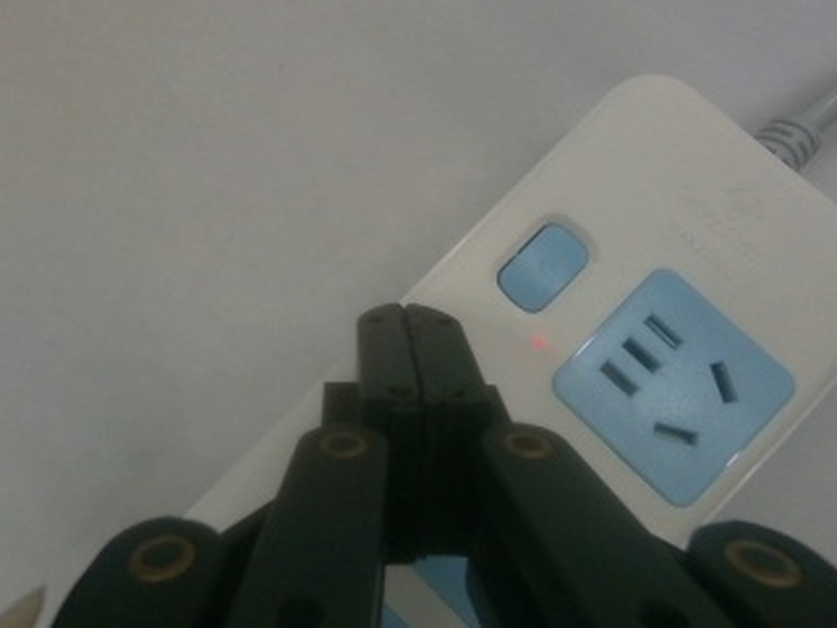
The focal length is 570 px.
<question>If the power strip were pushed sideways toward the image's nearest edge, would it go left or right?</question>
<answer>right</answer>
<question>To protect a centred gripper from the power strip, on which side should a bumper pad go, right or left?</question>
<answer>right</answer>
